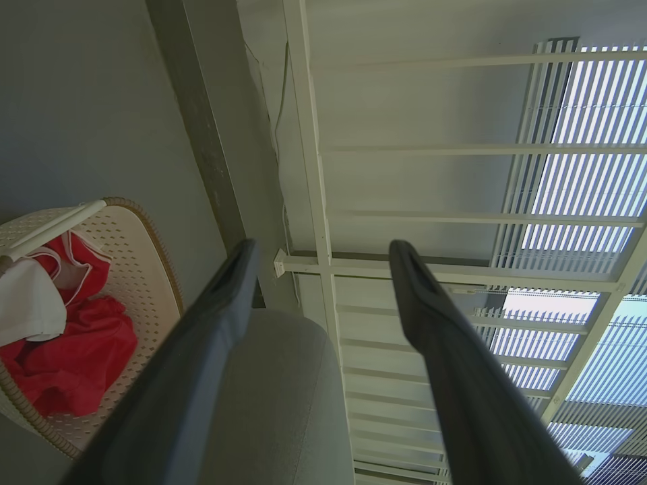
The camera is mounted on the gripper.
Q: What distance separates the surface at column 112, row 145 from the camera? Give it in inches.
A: 20.2 in
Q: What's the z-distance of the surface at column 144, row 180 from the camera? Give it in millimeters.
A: 587 mm
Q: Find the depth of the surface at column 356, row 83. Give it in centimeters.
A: 92.5 cm
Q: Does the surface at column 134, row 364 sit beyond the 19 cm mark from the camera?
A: yes
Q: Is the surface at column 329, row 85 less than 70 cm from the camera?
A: no
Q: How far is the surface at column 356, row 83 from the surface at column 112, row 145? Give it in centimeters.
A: 66.9 cm
